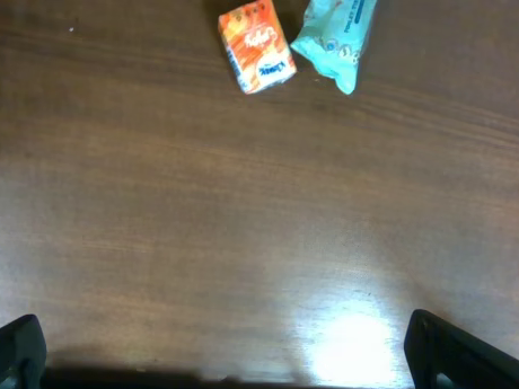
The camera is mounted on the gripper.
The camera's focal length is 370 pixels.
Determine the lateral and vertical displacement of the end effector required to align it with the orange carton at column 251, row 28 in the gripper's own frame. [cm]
right 2.2 centimeters and up 6.9 centimeters
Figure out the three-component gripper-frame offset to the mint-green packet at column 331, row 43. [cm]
right 9.6 centimeters, up 5.7 centimeters and forward 29.8 centimeters
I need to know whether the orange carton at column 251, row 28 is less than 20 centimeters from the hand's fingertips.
no
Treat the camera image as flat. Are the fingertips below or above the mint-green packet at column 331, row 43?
below
